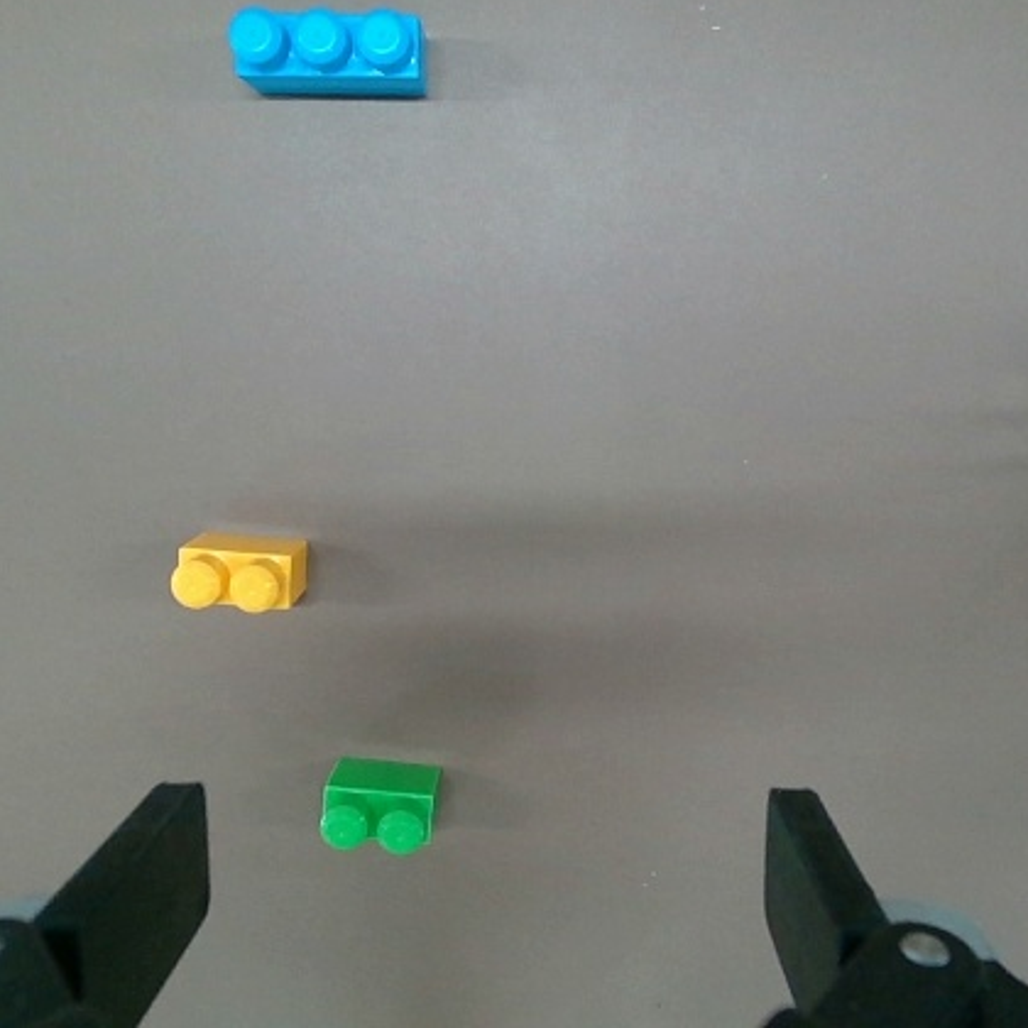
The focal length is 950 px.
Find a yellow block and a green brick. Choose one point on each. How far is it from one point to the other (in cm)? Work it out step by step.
Yellow block: pixel (253, 573), depth ≈ 50.9 cm
Green brick: pixel (378, 796), depth ≈ 54.3 cm
Difference across the image ≈ 14.6 cm
Depth difference = 54.3 - 50.9 = 3.4 cm
Total distance = √(difference across the image² + depth difference²) = √(14.6² + 3.4²) = 15.0 cm
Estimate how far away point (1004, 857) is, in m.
0.593
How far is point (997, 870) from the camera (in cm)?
59.4
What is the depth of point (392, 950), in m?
0.596
